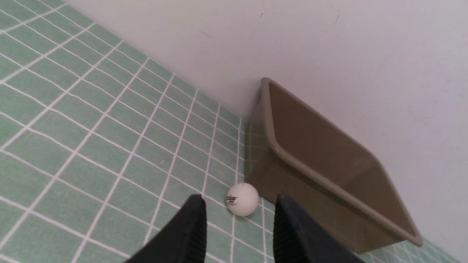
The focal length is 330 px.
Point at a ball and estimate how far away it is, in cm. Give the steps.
Location: (242, 194)
Opposite edges: (242, 183), (242, 216)
Size in the image = 216 − 183 = 33 px
True size ≈ 4.0 cm
Depth = focal length × true size ÷ size in the image = 330 × 4.0 ÷ 33 = 40.0 cm
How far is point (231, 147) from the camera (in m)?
0.524
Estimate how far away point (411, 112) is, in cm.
62.2
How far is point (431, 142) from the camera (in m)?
0.661
